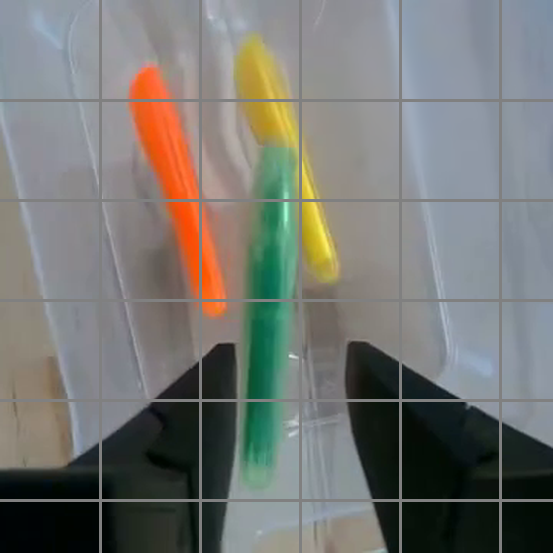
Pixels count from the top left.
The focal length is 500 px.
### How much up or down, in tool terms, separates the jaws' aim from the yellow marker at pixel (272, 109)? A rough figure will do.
Up 50 mm.

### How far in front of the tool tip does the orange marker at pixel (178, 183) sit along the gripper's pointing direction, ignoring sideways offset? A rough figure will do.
77 mm.

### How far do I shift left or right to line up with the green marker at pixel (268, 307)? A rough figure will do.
Left 4 mm.

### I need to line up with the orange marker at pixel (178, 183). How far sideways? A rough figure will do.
Left 34 mm.

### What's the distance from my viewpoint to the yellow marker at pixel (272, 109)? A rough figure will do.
179 mm.

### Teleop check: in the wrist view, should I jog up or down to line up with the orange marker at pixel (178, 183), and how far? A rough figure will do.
Up 26 mm.

